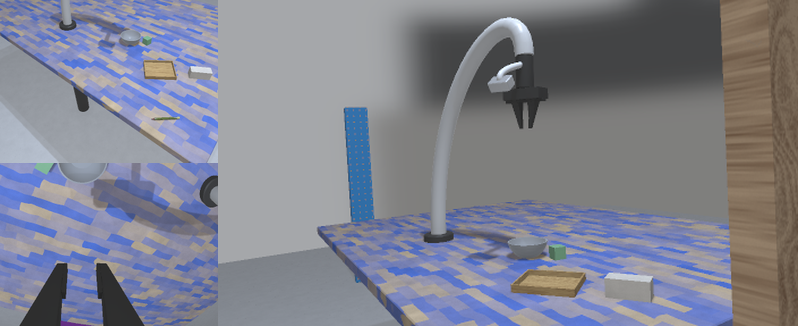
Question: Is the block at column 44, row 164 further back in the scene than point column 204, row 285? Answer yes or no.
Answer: no

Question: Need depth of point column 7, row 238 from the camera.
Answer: roughly 0.452 m

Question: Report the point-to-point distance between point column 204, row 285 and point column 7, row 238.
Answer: roughly 0.805 m

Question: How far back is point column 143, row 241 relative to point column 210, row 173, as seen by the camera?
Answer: roughly 0.110 m

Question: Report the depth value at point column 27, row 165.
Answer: roughly 0.343 m

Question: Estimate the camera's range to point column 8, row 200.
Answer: roughly 0.384 m

